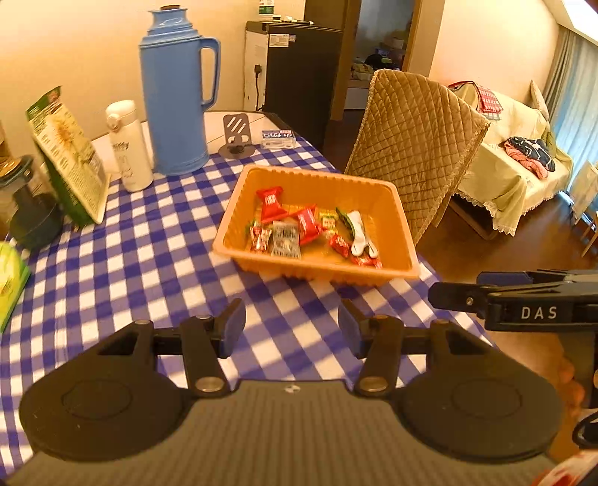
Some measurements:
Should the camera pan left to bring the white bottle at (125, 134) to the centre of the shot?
Yes.
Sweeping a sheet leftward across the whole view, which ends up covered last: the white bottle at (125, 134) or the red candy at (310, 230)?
The white bottle.
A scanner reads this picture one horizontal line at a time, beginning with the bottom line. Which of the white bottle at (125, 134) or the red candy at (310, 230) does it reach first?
The red candy.
